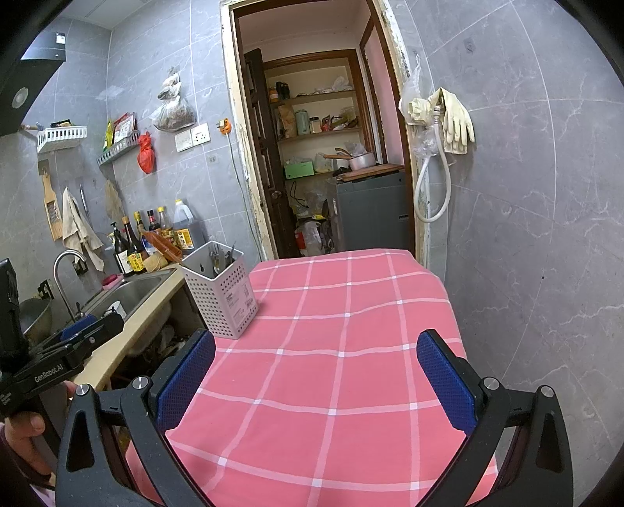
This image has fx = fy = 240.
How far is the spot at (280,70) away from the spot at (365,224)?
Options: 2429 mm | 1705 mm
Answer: 1705 mm
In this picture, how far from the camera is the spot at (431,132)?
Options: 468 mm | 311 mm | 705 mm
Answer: 705 mm
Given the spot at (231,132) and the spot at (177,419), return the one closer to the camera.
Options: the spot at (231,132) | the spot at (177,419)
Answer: the spot at (177,419)
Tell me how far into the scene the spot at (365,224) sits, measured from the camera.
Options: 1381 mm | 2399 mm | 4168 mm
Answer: 1381 mm
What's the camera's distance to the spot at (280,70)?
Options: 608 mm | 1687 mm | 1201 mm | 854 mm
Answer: 1687 mm
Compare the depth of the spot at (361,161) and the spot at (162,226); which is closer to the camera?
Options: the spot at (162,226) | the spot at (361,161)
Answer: the spot at (162,226)
